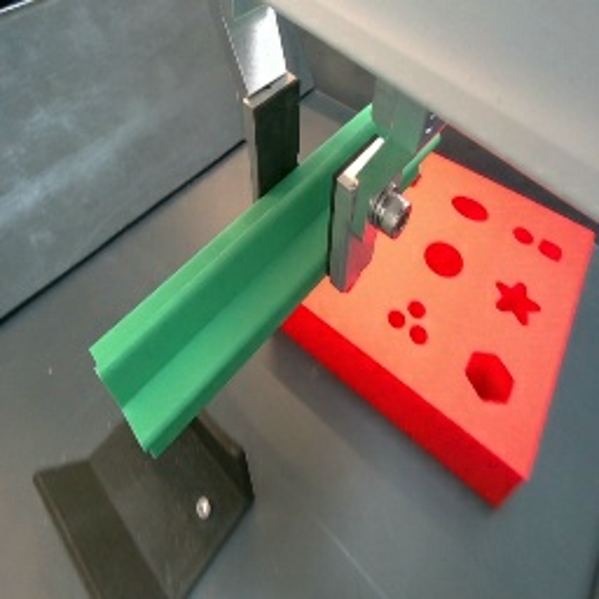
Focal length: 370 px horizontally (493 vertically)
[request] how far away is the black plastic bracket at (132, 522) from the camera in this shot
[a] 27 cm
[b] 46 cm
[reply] [a] 27 cm
